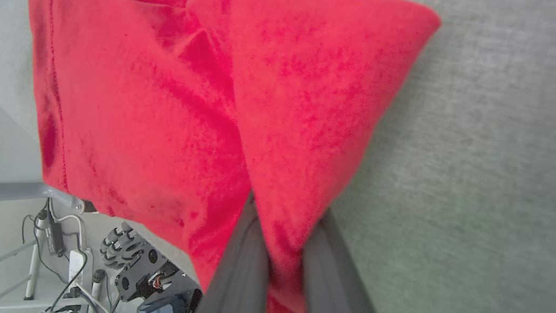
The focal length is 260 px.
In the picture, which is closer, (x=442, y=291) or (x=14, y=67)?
(x=442, y=291)

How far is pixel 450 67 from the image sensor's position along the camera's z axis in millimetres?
94

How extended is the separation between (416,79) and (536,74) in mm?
38

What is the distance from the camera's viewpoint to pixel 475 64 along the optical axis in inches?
3.56

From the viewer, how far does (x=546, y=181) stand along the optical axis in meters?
0.083

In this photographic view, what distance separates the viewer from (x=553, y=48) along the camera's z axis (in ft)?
0.262

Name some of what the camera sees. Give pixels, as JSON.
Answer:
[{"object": "red jersey T-shirt", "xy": [157, 90]}]

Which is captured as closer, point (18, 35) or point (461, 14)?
point (461, 14)

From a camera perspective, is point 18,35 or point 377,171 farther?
point 18,35

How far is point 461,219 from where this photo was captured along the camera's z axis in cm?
9.6

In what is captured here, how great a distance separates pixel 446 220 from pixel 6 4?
462 mm

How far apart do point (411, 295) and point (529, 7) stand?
115mm

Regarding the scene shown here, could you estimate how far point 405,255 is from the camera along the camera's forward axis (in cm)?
10.6

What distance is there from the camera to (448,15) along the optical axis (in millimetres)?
93

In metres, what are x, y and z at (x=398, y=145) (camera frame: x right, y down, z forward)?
(0.049, -0.005, 0.104)

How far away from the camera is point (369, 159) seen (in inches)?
4.33

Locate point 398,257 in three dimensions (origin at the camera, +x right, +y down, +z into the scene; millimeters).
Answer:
(50, 42, 108)

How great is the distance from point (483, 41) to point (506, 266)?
81 millimetres
